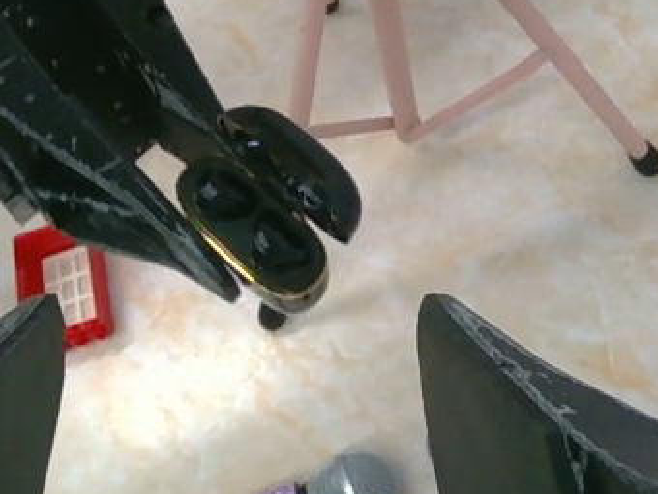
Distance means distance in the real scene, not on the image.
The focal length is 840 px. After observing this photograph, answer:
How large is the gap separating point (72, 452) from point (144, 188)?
0.413 metres

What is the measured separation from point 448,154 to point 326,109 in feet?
0.366

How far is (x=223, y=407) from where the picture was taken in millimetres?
596

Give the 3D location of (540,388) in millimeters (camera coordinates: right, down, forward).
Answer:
(25, 16, 102)

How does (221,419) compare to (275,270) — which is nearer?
(275,270)

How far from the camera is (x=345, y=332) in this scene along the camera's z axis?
0.605 metres

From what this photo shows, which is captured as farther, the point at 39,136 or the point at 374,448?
the point at 374,448

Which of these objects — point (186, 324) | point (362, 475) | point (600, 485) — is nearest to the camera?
point (600, 485)

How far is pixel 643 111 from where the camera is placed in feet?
2.100

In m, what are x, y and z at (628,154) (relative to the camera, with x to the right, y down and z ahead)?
(0.207, -0.066, 0.598)

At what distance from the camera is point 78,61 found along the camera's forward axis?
26.7 cm

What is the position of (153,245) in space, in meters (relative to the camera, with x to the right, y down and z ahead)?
(-0.058, -0.001, 0.271)

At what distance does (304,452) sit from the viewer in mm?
572

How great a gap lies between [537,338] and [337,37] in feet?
1.040

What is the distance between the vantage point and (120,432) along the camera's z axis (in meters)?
0.602

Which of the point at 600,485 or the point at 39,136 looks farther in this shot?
the point at 39,136

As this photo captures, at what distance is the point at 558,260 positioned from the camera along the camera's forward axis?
60.0 centimetres

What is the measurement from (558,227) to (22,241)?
41.3 centimetres

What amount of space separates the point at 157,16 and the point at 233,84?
0.479 m

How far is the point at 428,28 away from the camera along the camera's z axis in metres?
0.716

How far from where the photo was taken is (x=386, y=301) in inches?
24.00

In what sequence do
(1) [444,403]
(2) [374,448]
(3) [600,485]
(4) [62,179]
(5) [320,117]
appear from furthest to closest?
(5) [320,117] > (2) [374,448] > (4) [62,179] > (1) [444,403] > (3) [600,485]

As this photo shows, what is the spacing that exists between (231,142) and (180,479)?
38.9cm
